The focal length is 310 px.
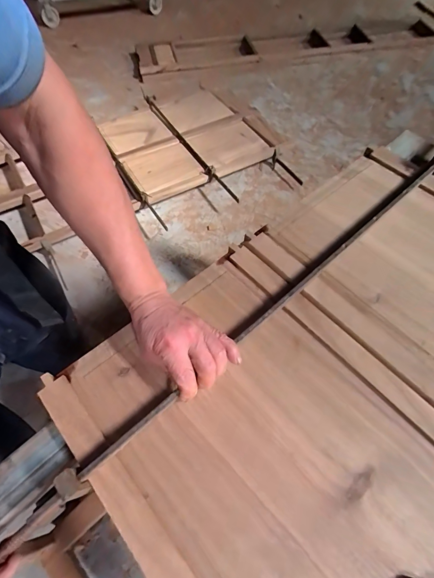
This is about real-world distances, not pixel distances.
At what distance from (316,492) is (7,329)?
0.482 meters

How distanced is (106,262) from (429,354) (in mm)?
419

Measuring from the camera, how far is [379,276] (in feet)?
1.505

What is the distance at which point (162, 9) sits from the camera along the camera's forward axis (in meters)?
2.206

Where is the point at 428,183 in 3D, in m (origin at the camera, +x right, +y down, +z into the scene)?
(0.352, -0.175, 0.553)

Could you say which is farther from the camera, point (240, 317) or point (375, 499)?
point (240, 317)

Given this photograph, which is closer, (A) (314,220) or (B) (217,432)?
(B) (217,432)

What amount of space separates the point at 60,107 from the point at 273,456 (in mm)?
403

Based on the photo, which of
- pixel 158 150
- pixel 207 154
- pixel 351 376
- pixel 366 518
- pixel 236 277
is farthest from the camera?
pixel 158 150

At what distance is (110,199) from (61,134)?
0.068 m

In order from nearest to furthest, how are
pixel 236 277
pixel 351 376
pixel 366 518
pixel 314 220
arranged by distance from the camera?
pixel 366 518 < pixel 351 376 < pixel 236 277 < pixel 314 220

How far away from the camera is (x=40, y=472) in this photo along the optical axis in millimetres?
341

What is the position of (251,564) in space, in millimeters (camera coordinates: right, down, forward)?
(32, 269, 290)

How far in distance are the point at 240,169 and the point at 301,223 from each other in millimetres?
1204

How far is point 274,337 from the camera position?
41.2 cm

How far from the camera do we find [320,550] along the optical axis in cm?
29.7

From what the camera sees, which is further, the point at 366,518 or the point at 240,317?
the point at 240,317

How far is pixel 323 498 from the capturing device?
1.052ft

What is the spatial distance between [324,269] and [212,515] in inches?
13.44

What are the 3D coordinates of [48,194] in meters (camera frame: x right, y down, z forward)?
(-0.178, -0.098, 0.322)

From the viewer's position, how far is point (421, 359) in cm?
40.6

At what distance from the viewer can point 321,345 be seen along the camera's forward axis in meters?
0.411

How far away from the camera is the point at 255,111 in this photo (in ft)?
5.984
